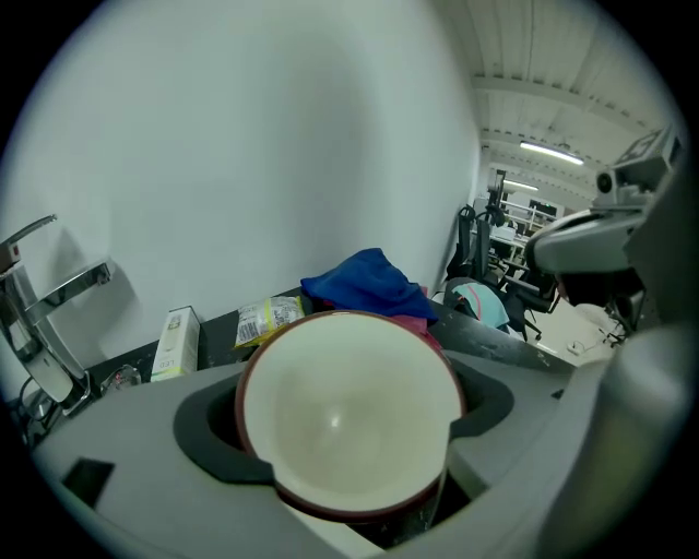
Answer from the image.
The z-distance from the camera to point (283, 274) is 10.0 in.
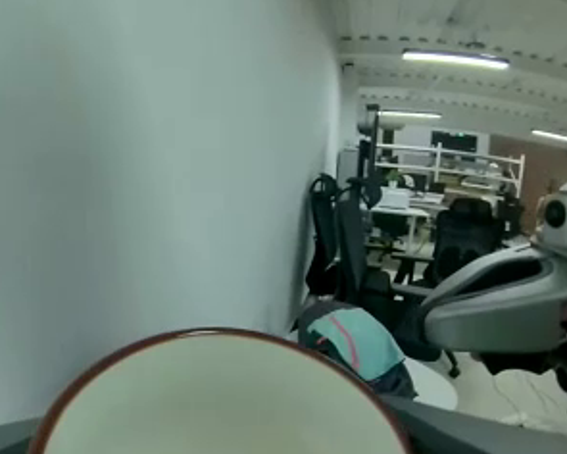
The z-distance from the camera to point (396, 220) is 155.3 in.
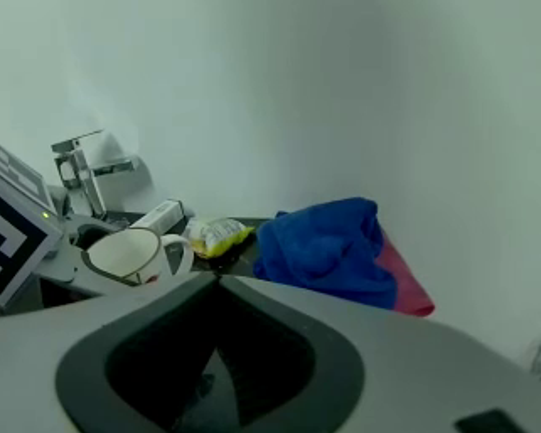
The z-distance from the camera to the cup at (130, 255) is 8.3 in.
